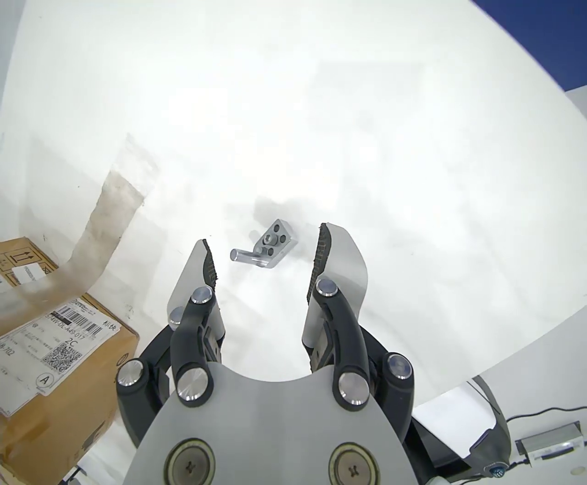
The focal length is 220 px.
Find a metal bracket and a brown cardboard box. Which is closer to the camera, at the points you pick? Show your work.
Metal bracket: at (276, 243), depth ≈ 16.6 cm
Brown cardboard box: at (88, 399), depth ≈ 23.4 cm
Comparison: 16.6 < 23.4
Answer: metal bracket
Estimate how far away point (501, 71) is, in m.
0.115
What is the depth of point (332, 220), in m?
0.170
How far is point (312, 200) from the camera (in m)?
0.171
